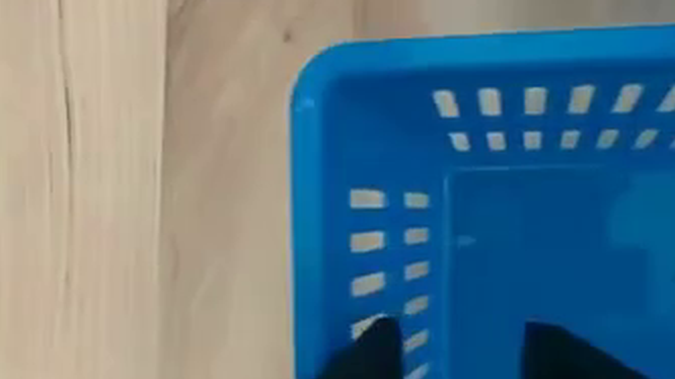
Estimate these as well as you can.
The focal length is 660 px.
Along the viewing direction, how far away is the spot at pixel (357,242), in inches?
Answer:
Maybe 4.1 in.
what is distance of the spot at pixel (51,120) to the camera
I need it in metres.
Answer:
It's 0.171 m away.
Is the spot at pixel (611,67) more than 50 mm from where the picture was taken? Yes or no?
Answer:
yes
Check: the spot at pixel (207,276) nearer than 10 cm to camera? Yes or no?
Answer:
no
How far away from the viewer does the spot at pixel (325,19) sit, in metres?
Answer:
Around 0.152 m.
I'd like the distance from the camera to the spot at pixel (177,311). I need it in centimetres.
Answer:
Around 16.0 cm.
